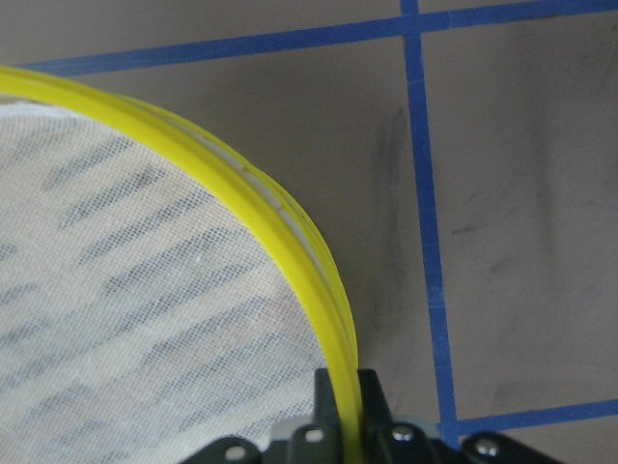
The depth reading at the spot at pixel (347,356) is 124mm.
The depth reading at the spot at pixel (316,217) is 258mm.
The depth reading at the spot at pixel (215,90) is 250mm.
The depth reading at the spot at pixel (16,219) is 150mm.
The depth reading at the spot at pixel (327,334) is 122mm.
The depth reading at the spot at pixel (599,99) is 254mm.
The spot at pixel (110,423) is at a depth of 160mm.
